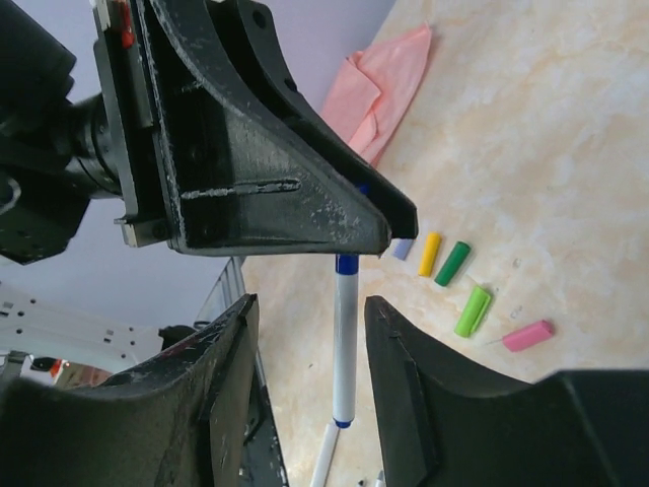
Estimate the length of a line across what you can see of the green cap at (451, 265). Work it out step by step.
Actual span: about 4.1 cm
Edges: (440, 284), (465, 243)
Span in pixels = sqrt((465 - 440)^2 + (284 - 243)^2) = 48 px
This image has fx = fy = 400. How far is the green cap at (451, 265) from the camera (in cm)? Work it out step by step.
Depth = focal length * actual span / span in pixels = 400 * 4.1 / 48 = 34.2 cm
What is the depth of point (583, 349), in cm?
24.5
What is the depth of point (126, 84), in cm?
14.8
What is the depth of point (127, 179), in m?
0.153
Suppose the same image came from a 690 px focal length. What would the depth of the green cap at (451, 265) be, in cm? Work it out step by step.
Depth = focal length * actual span / span in pixels = 690 * 4.1 / 48 = 58.9 cm
